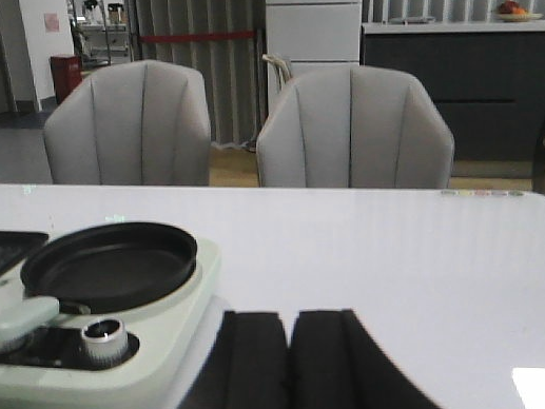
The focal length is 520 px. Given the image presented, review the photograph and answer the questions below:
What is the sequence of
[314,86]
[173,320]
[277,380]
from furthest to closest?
[314,86], [173,320], [277,380]

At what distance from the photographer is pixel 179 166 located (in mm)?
1469

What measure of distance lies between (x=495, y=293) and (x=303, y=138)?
814 millimetres

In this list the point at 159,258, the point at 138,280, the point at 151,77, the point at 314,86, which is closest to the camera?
the point at 138,280

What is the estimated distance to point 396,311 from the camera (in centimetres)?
56.2

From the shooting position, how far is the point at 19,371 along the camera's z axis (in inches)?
15.35

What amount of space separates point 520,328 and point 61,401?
1.411ft

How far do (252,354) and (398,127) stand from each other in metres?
1.266

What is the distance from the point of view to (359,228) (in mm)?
780

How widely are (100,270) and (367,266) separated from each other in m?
0.323

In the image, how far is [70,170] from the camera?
149.6cm

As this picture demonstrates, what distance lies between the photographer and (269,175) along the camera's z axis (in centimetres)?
127.8

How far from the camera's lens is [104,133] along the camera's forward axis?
5.014 ft

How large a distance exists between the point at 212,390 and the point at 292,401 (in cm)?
1.3

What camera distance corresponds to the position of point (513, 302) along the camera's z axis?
1.884 feet

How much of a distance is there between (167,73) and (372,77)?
1.926ft

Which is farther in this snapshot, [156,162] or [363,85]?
[156,162]

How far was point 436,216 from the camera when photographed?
2.671 ft

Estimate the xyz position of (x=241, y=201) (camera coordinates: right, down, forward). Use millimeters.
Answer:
(-53, -5, 900)

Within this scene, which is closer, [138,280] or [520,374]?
[520,374]

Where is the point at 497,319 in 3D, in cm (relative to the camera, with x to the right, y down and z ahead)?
(23.5, 12.1, 54.2)

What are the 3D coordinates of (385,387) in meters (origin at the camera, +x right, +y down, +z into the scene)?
(0.018, 0.030, 0.085)

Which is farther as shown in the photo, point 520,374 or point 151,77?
point 151,77
